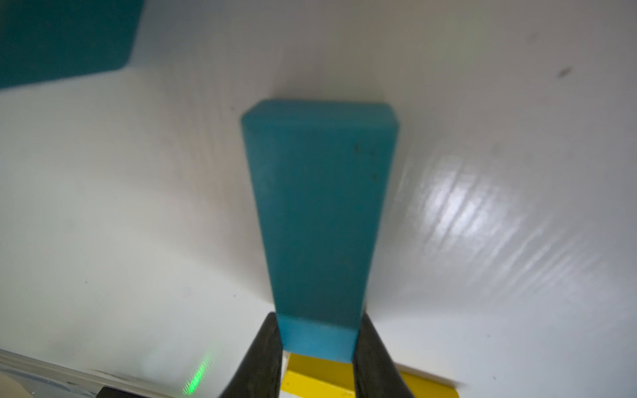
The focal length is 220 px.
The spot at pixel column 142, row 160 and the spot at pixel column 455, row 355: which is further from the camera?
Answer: spot at pixel column 455, row 355
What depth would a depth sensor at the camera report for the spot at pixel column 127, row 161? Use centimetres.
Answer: 7.0
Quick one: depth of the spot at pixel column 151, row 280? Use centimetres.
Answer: 10.9
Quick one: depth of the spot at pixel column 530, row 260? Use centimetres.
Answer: 6.3
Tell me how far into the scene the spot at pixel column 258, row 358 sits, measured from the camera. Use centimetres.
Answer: 6.8
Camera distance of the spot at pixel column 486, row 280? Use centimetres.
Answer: 7.0
